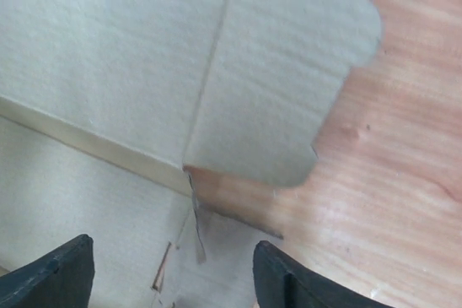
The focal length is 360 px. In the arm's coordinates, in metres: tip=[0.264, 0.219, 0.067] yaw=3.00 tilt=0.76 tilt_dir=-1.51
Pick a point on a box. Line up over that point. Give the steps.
Box: pixel (40, 109)
Spot straight below the gripper: (195, 219)
Gap right in the image ≈ -0.058 m
Gap up in the image ≈ 0.056 m
Image right, in the arm's axes = (cos(yaw), sin(yaw)) = (cos(3.00), sin(3.00)) = (-0.990, 0.141)
Image up, in the arm's axes = (-sin(yaw), cos(yaw)) = (-0.141, -0.990)
Move = gap right × image right + gap up × image up = -0.058 × (-0.990, 0.141) + 0.056 × (-0.141, -0.990) = (0.050, -0.064) m
Target = tip + move = (0.264, 0.219) + (0.050, -0.064) = (0.314, 0.155) m
Distance to move = √(0.050² + (-0.064)²) = 0.081 m
Lined up already (within 0.02 m)? 0.081 ≥ 0.02, so no
